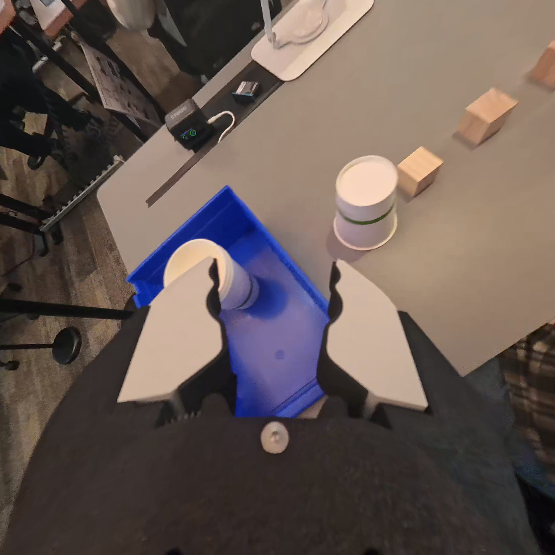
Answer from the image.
From where this photo was taken, how far away is the grey table seen at 442,275 in inches? Answer in JSON.
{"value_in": 12.2}
Could you estimate how far the point at 553,88 is from the camera in inches? Answer in JSON.
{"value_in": 12.5}
Find the depth of the point at 44,489. [inches] Answer in JSON.
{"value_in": 1.7}
